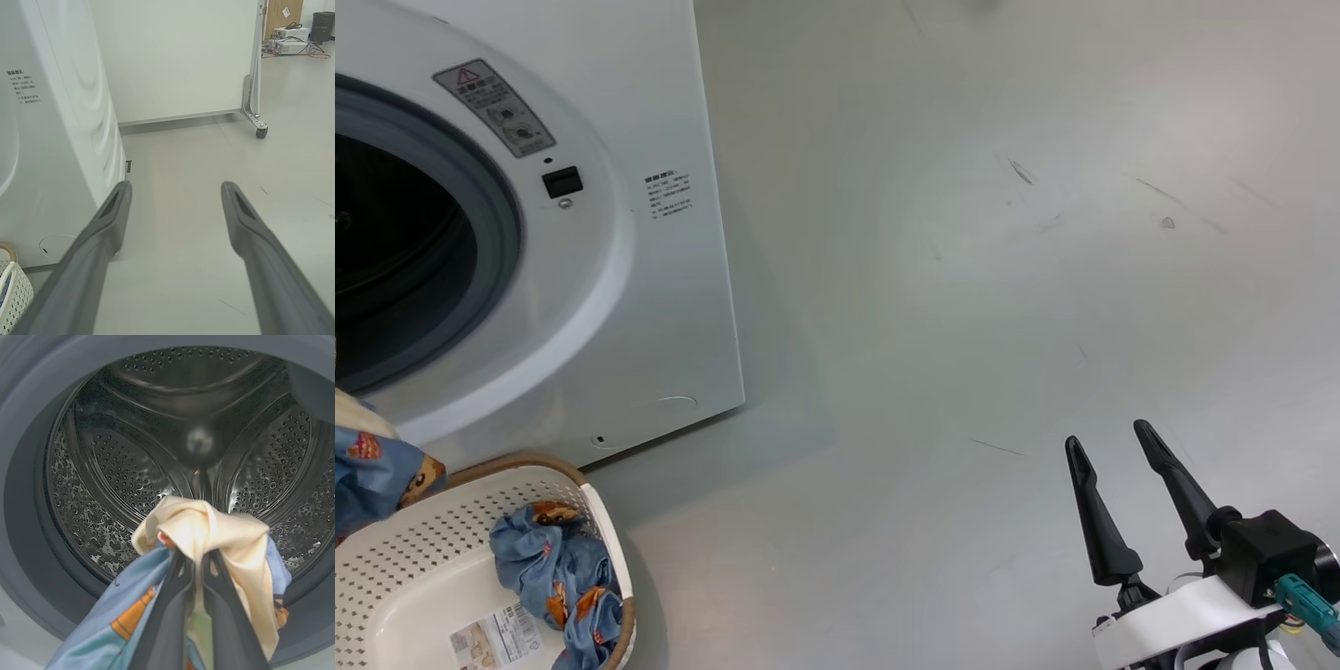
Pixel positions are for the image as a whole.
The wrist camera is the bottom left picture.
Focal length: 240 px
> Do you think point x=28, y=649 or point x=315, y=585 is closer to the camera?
Point x=315, y=585
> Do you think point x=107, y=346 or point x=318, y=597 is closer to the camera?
Point x=107, y=346
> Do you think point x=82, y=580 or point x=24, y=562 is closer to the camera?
Point x=24, y=562
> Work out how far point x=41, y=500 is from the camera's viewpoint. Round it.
Around 25 cm
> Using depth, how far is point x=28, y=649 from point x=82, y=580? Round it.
Around 9 cm
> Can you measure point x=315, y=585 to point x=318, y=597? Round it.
Around 1 cm
